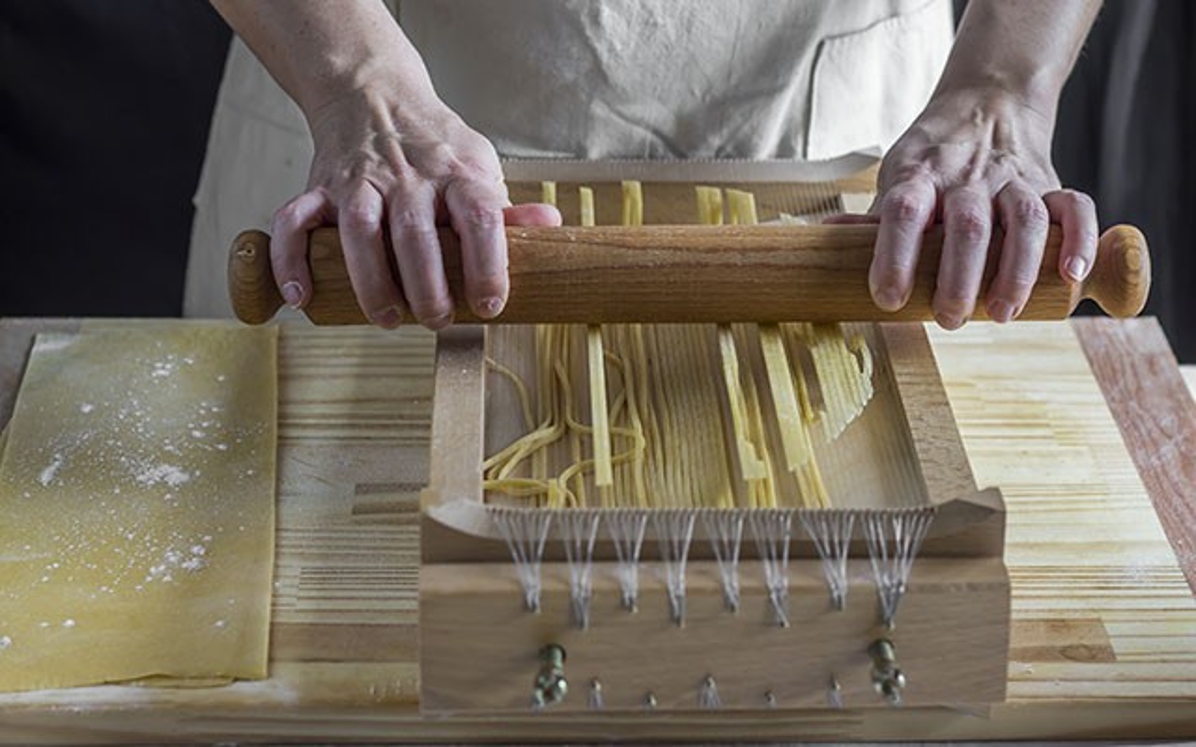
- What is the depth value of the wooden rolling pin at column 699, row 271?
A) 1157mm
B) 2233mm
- A) 1157mm
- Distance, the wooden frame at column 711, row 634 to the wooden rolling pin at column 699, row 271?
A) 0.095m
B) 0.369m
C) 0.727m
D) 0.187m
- D) 0.187m
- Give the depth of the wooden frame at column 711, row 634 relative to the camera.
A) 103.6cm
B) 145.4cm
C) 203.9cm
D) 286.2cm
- A) 103.6cm
